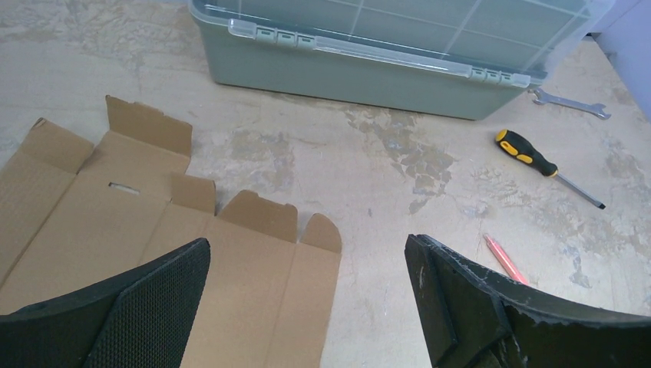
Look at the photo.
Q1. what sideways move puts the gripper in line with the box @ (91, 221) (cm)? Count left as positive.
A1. 21.8

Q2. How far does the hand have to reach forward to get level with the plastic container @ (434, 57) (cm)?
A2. 27.0

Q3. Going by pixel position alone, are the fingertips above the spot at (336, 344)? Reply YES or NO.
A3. YES

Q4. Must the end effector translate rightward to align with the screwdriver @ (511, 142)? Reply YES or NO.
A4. YES

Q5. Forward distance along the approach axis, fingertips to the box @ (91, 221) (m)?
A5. 0.101

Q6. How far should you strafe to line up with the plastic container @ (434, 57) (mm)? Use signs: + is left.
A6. -125

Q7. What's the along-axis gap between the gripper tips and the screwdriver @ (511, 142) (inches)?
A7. 11.1

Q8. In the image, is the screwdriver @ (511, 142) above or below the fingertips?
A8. above

